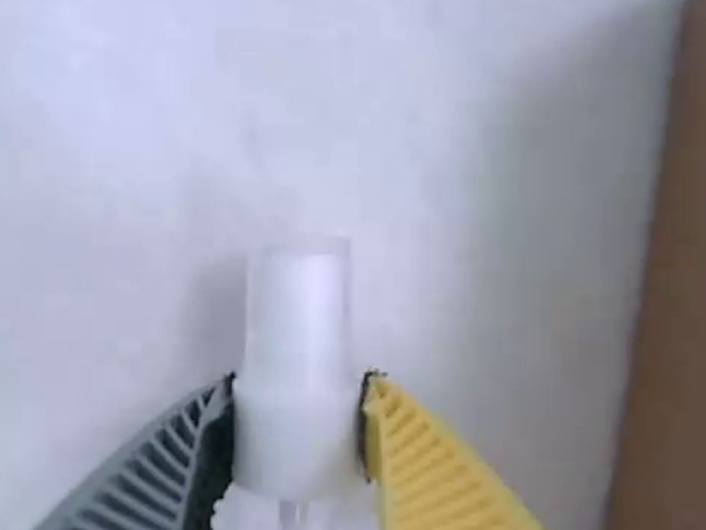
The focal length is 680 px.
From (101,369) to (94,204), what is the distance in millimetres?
37

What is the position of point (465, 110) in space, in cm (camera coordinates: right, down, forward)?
(2.4, -3.4, 15.2)

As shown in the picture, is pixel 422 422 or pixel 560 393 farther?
pixel 560 393

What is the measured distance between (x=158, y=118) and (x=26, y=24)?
0.032 meters

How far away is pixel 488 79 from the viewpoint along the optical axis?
152 mm

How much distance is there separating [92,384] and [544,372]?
0.104 meters

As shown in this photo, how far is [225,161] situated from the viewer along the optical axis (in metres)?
0.146

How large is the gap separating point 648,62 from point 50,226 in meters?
0.135

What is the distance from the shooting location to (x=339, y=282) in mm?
122

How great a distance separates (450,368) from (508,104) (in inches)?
2.36

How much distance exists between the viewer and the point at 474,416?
0.525 ft

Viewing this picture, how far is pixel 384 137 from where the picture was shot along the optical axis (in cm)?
15.0

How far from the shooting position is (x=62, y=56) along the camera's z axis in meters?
0.140

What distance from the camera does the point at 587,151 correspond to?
15.6cm

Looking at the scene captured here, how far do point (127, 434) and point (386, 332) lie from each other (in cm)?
6.4

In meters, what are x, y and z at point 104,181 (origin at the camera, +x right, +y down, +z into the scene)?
(-0.053, -0.018, 0.144)

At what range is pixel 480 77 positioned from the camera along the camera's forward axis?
0.497 ft

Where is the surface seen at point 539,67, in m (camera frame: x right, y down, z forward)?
(0.040, -0.043, 0.153)

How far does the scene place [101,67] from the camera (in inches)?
5.57
